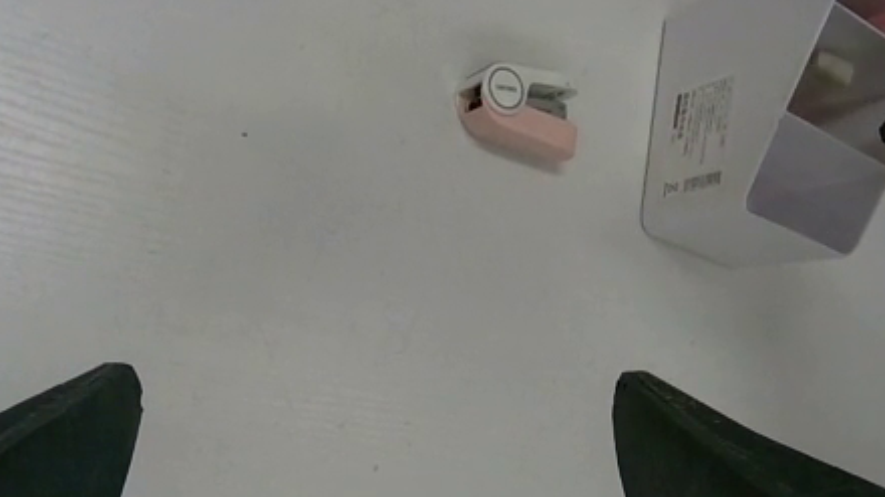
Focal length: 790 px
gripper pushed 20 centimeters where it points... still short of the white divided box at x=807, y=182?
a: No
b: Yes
b
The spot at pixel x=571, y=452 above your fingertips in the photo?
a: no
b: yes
a
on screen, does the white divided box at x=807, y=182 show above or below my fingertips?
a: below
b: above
b
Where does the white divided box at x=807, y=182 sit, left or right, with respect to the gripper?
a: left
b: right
b
